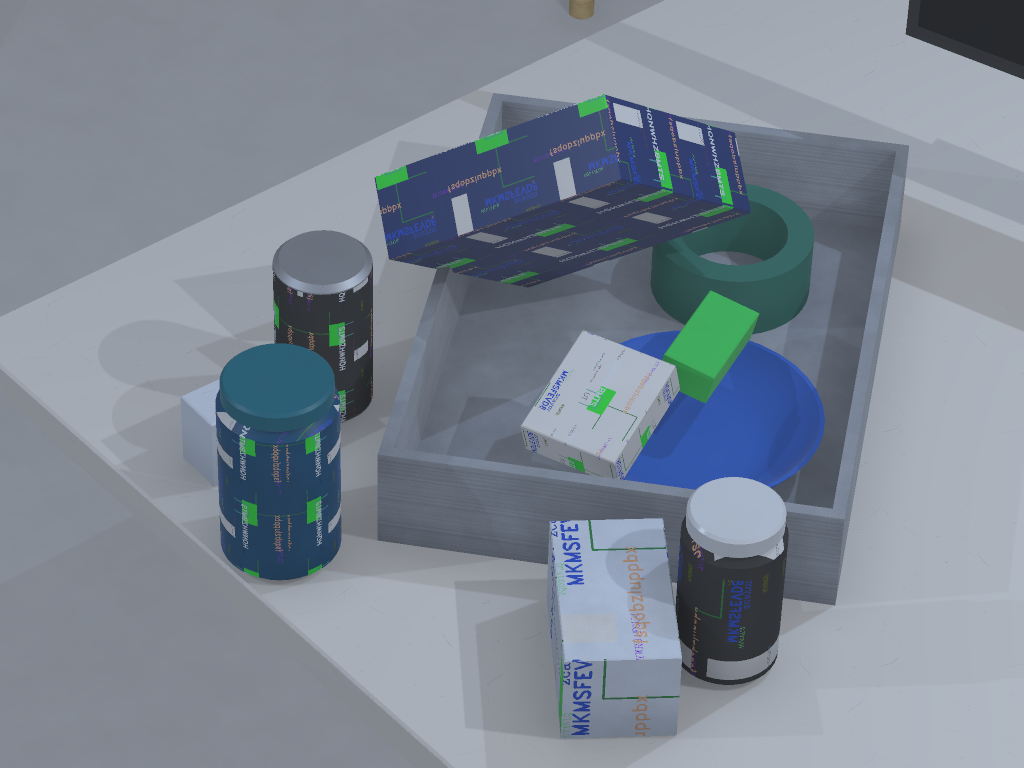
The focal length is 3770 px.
The jar at [731, 580] or the surface at [125, 275], which one's closer?
1) the surface at [125, 275]
2) the jar at [731, 580]
Answer: 2) the jar at [731, 580]
The surface at [461, 135] or the surface at [705, 625], which one's closer?
1) the surface at [461, 135]
2) the surface at [705, 625]
Answer: 2) the surface at [705, 625]
what depth is the box at [562, 193] at
1) 1.62 m
2) 2.44 m
Answer: 2) 2.44 m
I want to know how far the surface at [803, 519] is from the camera.
1) 12.27 m
2) 4.11 m
3) 2.38 m
4) 7.10 m
Answer: 3) 2.38 m
Depth of the surface at [383, 183] from the viewer?
1) 1.34 m
2) 2.52 m
Answer: 2) 2.52 m
How far is the surface at [430, 527] from where the picture was taken?
1) 2.44 m
2) 3.80 m
3) 5.91 m
Answer: 1) 2.44 m
